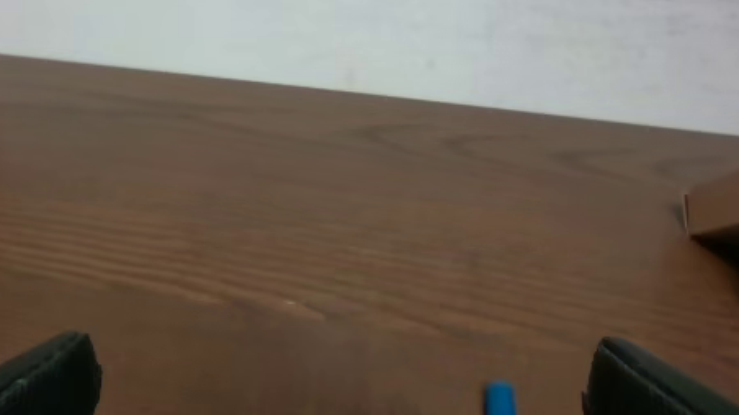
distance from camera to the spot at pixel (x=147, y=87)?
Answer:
The depth is 58.7 centimetres.
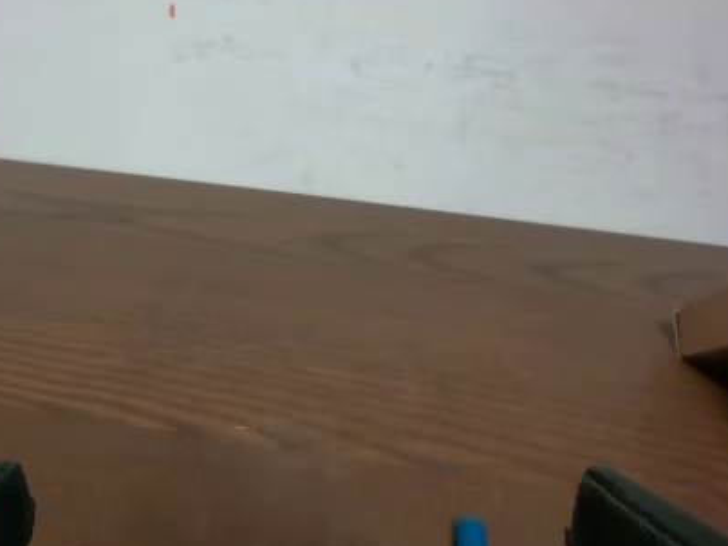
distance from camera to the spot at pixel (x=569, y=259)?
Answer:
The depth is 57.3 centimetres.
